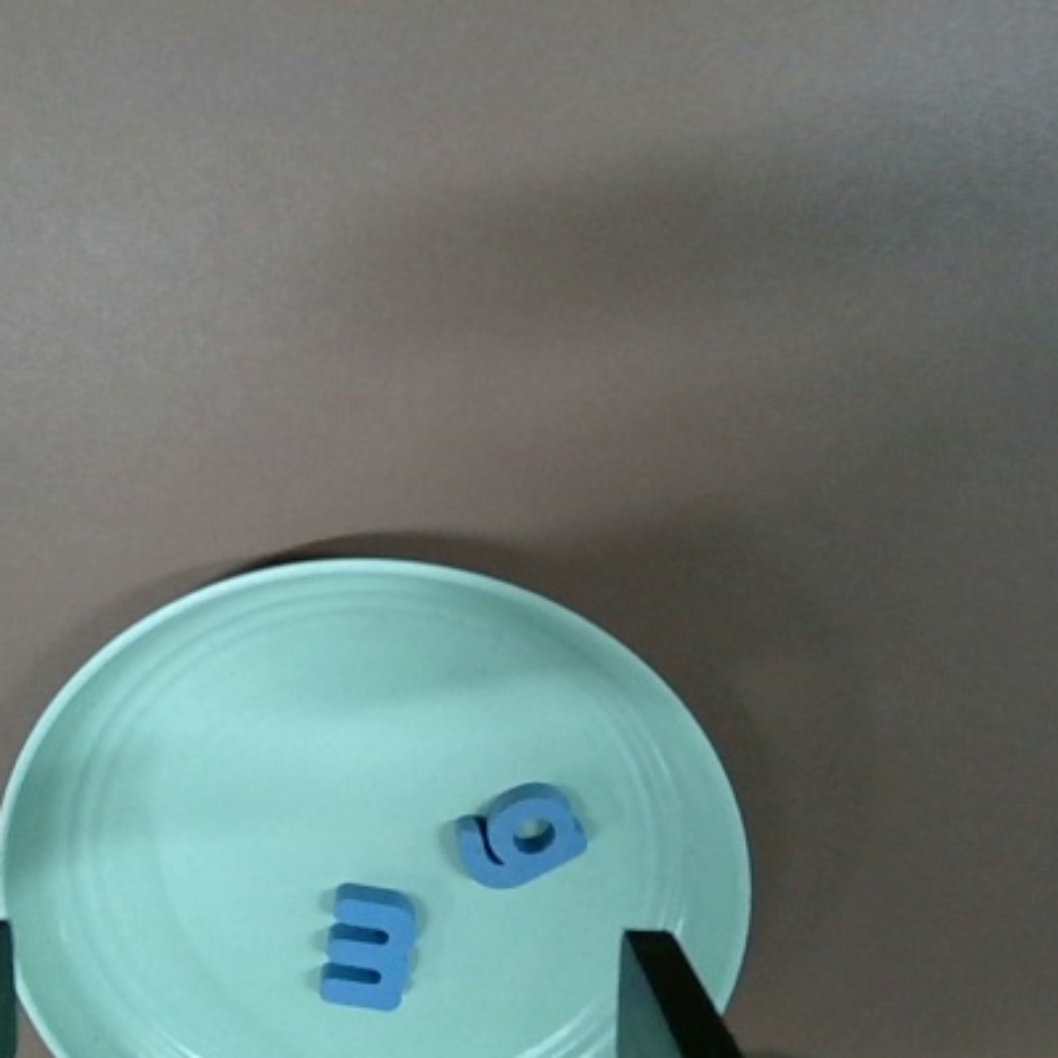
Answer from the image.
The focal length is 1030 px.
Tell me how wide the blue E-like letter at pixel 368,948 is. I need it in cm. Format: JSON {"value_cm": 2.4}
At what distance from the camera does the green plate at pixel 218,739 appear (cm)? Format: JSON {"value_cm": 28.2}
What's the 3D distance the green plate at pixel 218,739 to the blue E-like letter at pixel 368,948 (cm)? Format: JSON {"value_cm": 7.4}
